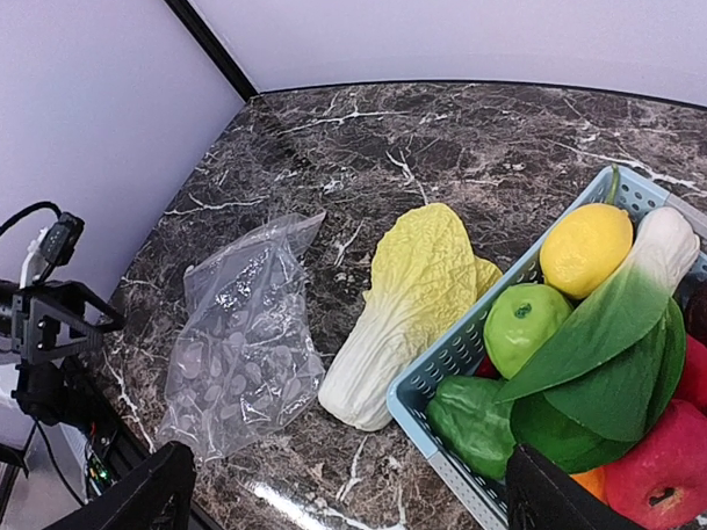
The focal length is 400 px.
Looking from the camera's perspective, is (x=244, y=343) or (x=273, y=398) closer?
(x=273, y=398)

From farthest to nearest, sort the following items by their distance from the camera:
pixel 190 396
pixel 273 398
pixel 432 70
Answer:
1. pixel 432 70
2. pixel 190 396
3. pixel 273 398

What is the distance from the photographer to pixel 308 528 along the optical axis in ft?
1.086

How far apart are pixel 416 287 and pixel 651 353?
0.187 meters

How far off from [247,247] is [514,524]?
54.0cm

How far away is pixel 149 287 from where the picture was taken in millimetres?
648

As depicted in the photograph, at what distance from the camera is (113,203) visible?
2.300ft

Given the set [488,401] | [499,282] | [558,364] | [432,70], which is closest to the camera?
[558,364]

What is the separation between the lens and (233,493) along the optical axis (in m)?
0.381

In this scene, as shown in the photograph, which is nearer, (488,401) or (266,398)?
(488,401)

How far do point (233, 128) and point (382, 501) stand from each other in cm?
77.5

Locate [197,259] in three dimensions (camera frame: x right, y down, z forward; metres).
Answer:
(-0.256, -0.010, 0.622)

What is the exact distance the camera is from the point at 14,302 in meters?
0.284

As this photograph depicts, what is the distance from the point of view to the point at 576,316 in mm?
217

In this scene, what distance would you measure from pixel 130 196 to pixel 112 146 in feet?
0.372

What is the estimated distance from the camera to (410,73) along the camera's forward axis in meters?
0.639

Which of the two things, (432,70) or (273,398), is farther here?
(432,70)

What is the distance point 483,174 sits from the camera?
18.35 inches

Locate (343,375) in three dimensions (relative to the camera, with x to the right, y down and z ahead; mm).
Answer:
(-9, 92, 323)

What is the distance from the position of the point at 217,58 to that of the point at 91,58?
302 mm

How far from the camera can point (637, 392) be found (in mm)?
157

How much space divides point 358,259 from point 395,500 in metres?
0.276

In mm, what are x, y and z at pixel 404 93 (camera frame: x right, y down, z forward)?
(86, -287, 619)
